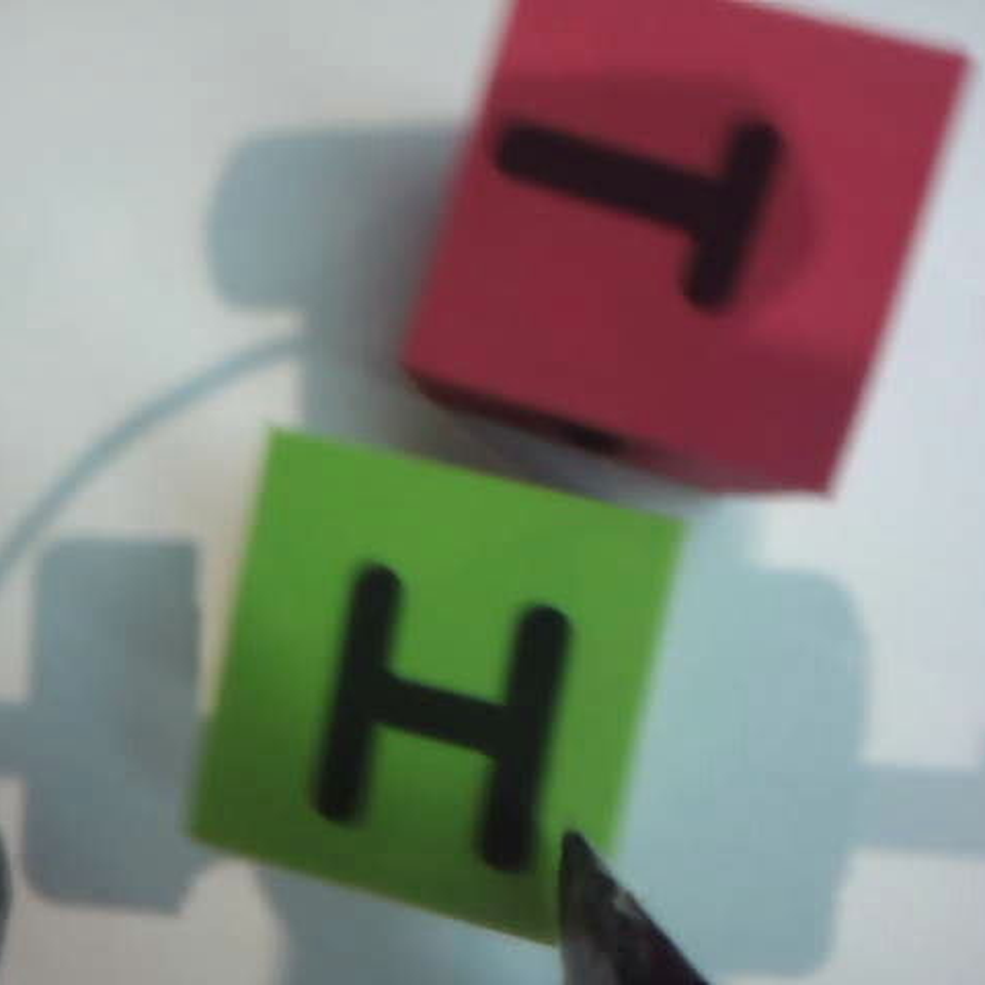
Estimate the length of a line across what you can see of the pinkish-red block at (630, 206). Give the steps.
Physical size ≈ 5.1 cm
Endpoints: (464, 153), (897, 293)
Size in the image = √((897 - 464)² + (293 - 153)²) = 455 px
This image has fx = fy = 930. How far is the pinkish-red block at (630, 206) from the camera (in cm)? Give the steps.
Distance from the camera = focal length × physical size / size in the image = 930 × 5.1 / 455 = 10.4 cm
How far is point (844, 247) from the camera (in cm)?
10.4
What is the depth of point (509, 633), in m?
0.111
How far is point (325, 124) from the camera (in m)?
0.163
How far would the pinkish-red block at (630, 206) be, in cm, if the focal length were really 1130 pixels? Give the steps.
Distance from the camera = focal length × physical size / size in the image = 1130 × 5.1 / 455 = 12.7 cm
